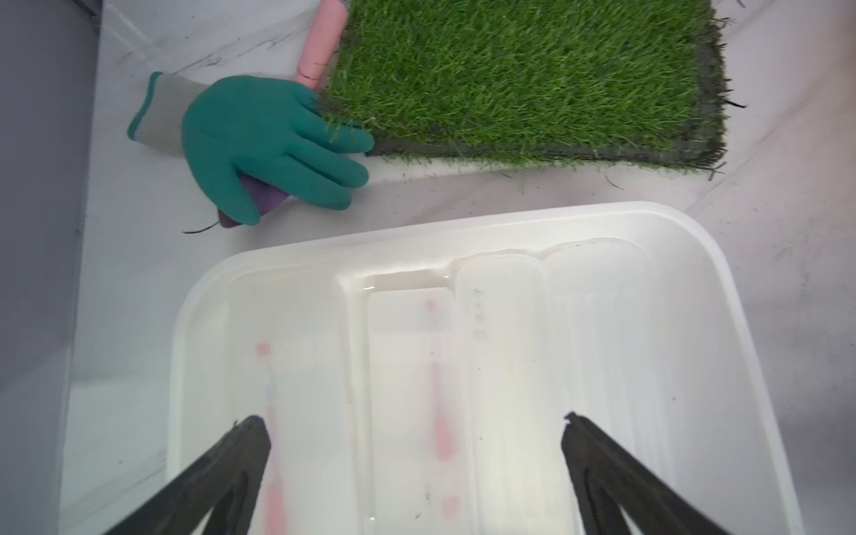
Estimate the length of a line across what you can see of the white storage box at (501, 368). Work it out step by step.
Actual size ≈ 35.5 cm
Edges: (173, 368), (759, 368)
Size in the image = 759 - 173 = 586 px
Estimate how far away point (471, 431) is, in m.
0.219
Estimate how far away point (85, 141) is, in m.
0.295
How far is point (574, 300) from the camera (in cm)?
23.3
